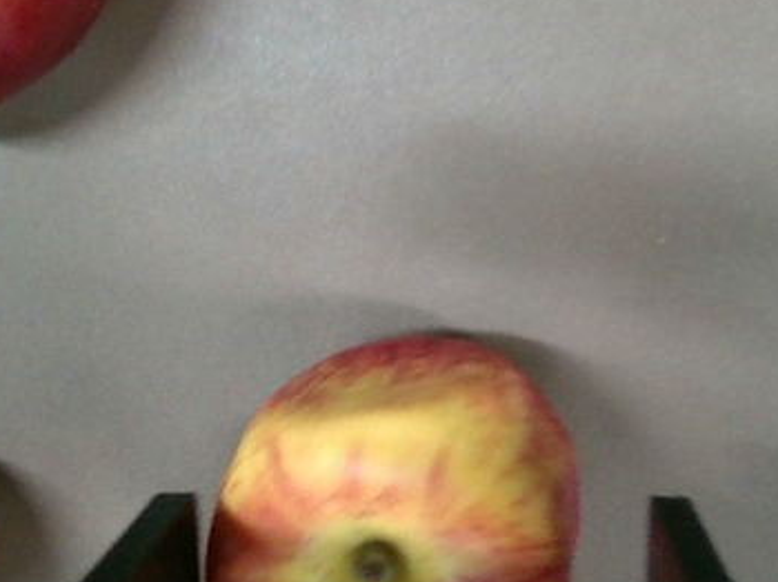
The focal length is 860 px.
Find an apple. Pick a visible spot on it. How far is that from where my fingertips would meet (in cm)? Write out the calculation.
Where the fingertips would meet: pixel (422, 552), depth ≈ 16.4 cm
Apple: pixel (392, 538), depth ≈ 13.8 cm
Ahead = object depth - fingertip depth = 13.8 - 16.4 = -2.6 cm
Right of the fingertips ≈ -0.3 cm
Down from the fingertips ≈ -1.2 cm
Distance = sqrt(ahead^2 + right^2 + down^2) = sqrt((-2.6)^2 + (-0.3)^2 + (-1.2)^2) = 2.9 cm
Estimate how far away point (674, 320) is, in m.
0.19
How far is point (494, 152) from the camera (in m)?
0.19
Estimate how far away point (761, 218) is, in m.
0.19
